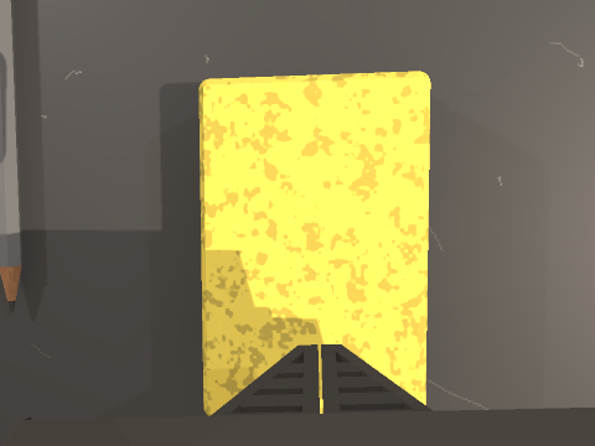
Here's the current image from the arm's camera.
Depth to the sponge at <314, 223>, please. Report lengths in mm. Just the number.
139

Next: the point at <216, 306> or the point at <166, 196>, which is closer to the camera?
point at <216, 306>

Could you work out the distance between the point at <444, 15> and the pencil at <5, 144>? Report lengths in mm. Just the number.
145

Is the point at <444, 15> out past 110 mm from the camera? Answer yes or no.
Yes

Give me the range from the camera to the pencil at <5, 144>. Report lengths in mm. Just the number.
176

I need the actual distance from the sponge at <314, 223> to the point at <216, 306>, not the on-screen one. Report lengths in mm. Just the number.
36

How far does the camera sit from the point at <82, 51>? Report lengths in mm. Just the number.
176

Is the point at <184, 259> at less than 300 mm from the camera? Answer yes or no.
Yes

